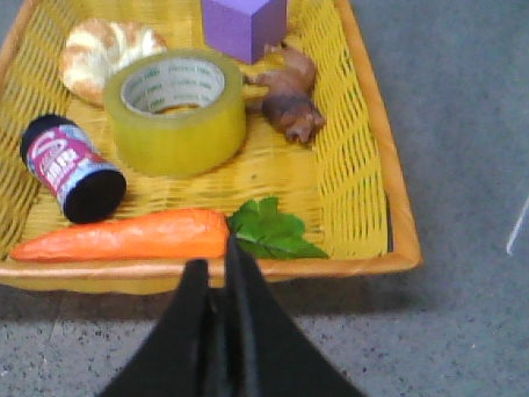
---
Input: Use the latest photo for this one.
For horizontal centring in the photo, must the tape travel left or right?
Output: right
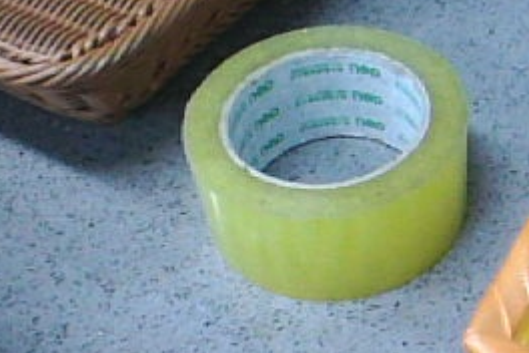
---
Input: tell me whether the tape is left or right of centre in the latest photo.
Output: right
